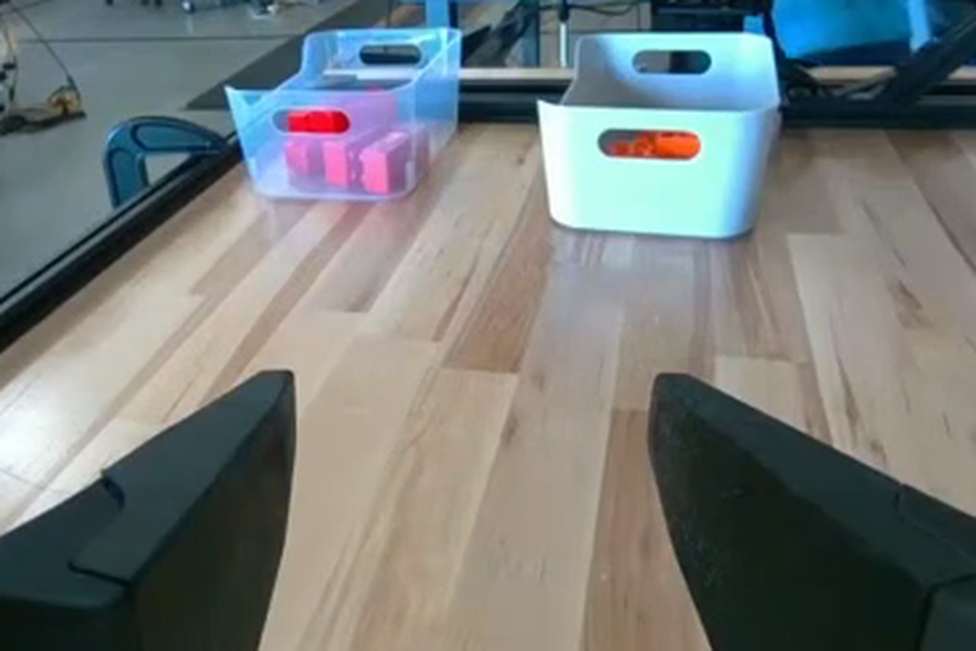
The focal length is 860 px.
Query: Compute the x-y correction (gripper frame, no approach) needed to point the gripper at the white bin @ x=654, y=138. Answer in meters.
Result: Right by 0.130 m, down by 0.044 m
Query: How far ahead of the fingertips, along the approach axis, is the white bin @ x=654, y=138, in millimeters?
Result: About 397 mm
